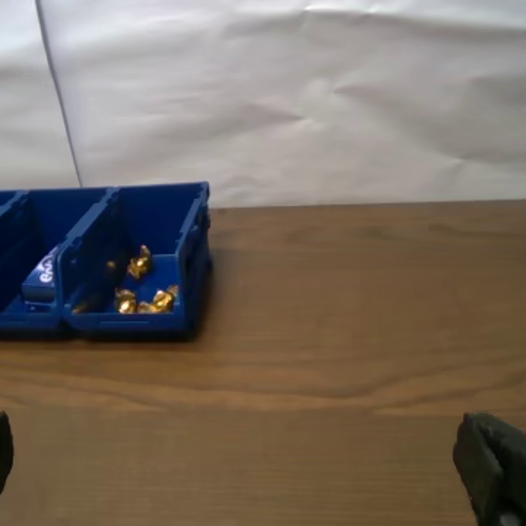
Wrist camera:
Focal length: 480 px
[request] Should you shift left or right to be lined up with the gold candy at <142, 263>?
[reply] Left
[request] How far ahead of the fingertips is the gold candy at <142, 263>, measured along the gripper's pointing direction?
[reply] 35.5cm
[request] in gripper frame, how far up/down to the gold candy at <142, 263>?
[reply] 15.3cm down
